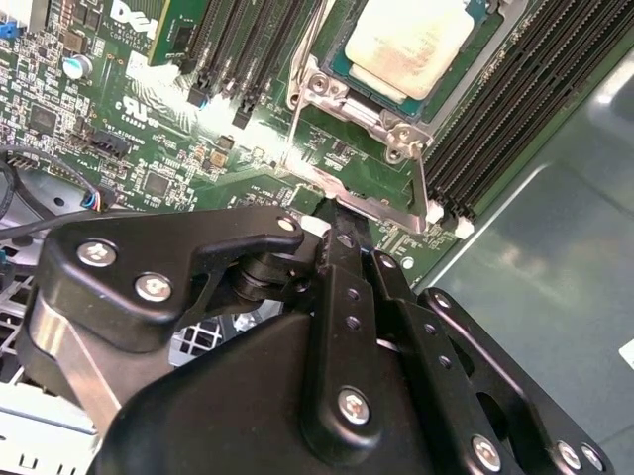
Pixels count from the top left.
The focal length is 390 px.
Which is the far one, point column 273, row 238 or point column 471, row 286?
Point column 471, row 286
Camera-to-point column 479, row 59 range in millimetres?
Around 172 mm
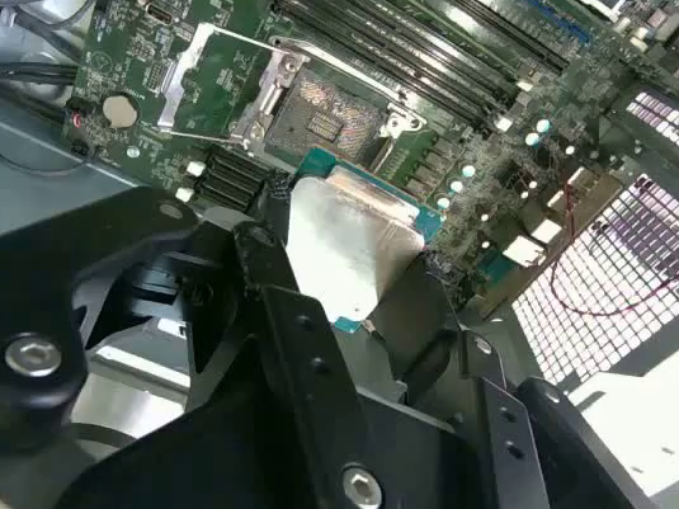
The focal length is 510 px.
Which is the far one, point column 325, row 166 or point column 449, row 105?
Point column 449, row 105
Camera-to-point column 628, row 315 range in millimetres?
Around 261 mm
